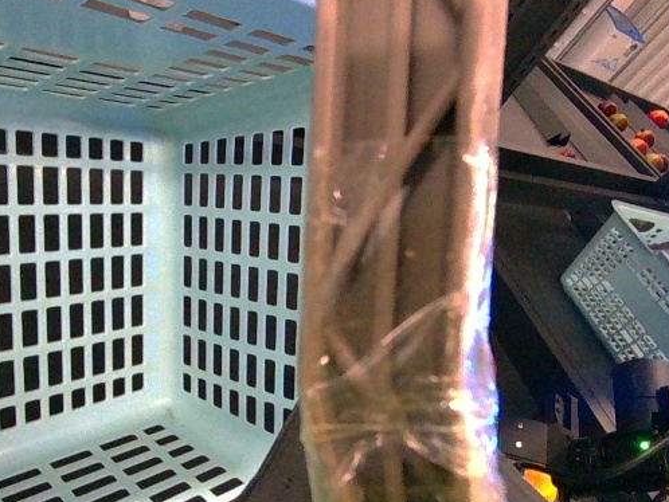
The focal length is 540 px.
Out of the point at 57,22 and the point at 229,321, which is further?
the point at 229,321

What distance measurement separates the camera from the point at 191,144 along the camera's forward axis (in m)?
0.343

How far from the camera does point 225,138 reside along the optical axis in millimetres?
324

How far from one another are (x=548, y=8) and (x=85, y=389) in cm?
80.1

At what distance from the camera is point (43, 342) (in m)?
0.315

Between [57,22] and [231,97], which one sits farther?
[231,97]

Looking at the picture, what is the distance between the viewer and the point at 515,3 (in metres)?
0.807

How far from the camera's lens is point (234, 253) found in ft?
1.085

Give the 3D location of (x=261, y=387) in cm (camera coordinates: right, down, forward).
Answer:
(-4.5, 8.3, 32.6)

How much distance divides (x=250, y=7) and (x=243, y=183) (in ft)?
0.491

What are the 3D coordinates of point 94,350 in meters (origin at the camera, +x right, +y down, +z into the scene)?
(-0.156, 0.065, 0.341)

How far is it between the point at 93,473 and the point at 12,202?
0.162 meters

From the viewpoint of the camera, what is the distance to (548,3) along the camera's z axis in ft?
2.604

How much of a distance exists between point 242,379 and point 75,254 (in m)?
0.128

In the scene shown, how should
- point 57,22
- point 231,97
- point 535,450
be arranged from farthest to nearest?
point 535,450 > point 231,97 > point 57,22

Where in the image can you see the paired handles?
[405,329]

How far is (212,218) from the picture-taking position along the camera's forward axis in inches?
13.45

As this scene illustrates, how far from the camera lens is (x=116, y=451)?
0.326 m
